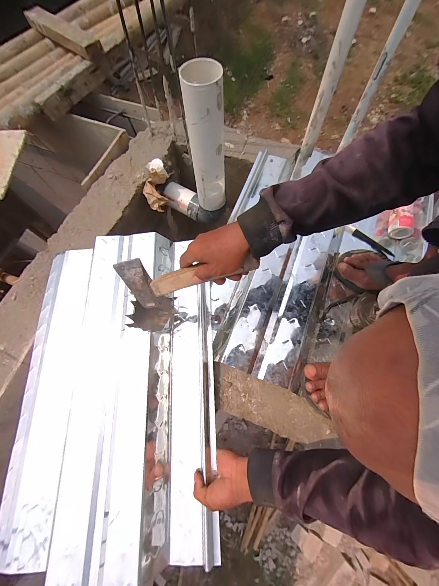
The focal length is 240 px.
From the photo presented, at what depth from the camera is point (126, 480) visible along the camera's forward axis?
0.396 meters

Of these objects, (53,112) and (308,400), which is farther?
(53,112)

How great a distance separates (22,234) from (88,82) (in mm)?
1858

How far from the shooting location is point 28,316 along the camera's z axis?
561mm

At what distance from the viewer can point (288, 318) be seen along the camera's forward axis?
495mm

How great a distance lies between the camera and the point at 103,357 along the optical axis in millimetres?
491

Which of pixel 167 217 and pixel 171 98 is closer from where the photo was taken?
pixel 171 98

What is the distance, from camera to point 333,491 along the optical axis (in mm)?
294

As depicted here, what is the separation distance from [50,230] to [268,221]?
2.492 metres

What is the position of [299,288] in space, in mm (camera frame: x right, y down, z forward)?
(172, -9, 519)

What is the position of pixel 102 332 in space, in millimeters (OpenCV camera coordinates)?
(-246, 82, 515)

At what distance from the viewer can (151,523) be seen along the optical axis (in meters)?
0.389

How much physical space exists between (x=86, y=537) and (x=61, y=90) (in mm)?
1058

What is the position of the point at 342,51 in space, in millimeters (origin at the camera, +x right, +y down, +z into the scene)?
(229, -450, 443)

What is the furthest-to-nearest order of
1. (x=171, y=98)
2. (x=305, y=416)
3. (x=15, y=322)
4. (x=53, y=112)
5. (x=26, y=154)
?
(x=26, y=154) > (x=53, y=112) > (x=171, y=98) > (x=15, y=322) > (x=305, y=416)

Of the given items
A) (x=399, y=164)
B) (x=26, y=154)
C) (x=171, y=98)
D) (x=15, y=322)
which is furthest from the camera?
(x=26, y=154)

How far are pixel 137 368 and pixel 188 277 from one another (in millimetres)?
210

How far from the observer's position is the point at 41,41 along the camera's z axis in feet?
2.688

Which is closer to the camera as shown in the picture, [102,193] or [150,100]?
[102,193]

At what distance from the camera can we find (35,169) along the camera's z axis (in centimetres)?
123.3

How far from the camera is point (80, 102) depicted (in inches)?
30.95

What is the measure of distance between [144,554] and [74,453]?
19.0 centimetres

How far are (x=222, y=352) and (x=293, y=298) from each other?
0.188 m
